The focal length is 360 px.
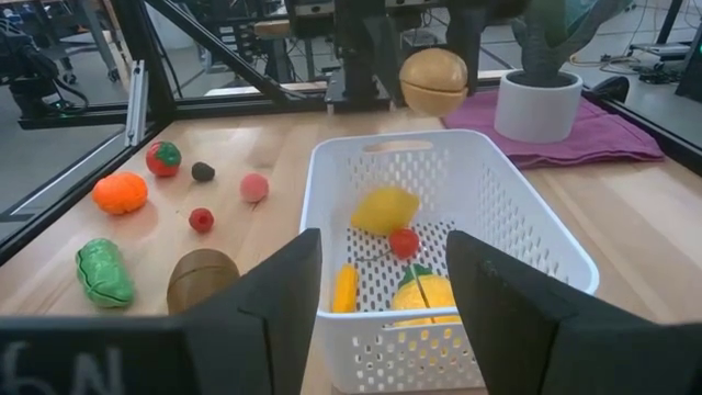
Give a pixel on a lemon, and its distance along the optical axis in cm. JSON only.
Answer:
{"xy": [385, 209], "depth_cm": 31.5}

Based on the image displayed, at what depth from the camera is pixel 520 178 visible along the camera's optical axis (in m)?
0.245

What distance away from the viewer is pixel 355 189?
342 mm

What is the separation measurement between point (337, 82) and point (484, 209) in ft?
1.526

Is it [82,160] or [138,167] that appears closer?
[138,167]

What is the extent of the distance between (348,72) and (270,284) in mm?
590

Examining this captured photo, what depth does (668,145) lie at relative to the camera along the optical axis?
42.1 centimetres

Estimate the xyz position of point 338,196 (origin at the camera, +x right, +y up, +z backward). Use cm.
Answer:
(-1.1, -0.2, -34.0)

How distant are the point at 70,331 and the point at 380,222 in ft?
0.944

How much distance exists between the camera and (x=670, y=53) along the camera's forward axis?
318.7cm

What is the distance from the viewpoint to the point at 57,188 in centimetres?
220.6

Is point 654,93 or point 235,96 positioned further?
point 654,93

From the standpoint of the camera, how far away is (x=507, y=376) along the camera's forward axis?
73 millimetres

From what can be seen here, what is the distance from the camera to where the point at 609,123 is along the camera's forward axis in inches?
18.63

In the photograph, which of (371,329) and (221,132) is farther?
(221,132)

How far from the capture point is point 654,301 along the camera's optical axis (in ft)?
0.843

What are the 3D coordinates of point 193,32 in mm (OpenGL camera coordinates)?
(-257, 267, -580)

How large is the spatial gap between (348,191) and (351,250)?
0.189 feet
